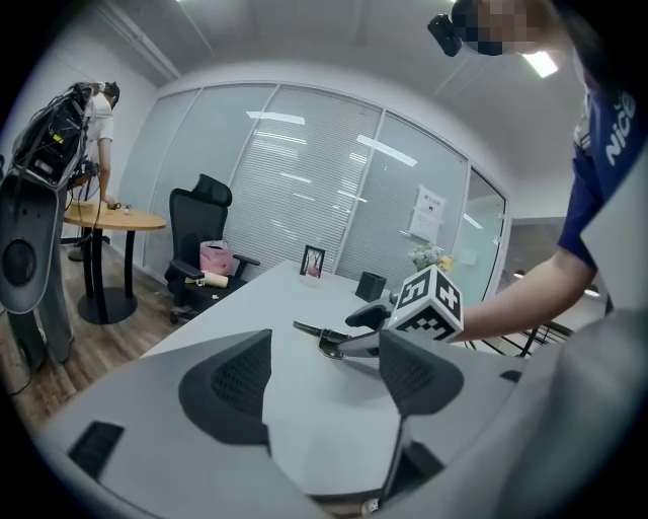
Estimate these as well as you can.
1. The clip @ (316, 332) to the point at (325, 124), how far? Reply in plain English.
About 1.574 m, straight-line.
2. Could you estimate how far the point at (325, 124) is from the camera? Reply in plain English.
I'd say 1.101 m.
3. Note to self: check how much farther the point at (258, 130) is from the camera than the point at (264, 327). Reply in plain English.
It's 0.800 m deeper.
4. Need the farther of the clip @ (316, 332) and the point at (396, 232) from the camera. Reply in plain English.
Probably the point at (396, 232).
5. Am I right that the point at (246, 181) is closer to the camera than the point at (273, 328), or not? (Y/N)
N
